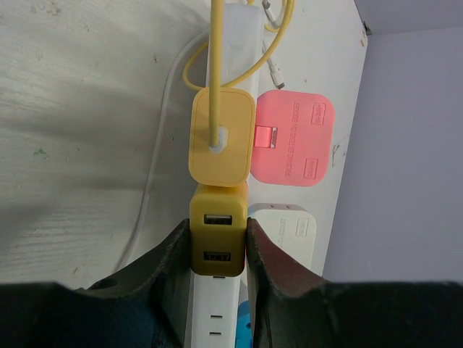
The overall length of the yellow plug at 218,208 works out to 41 mm.
Width-wise, the yellow plug at 218,208 comes in at 24 mm.
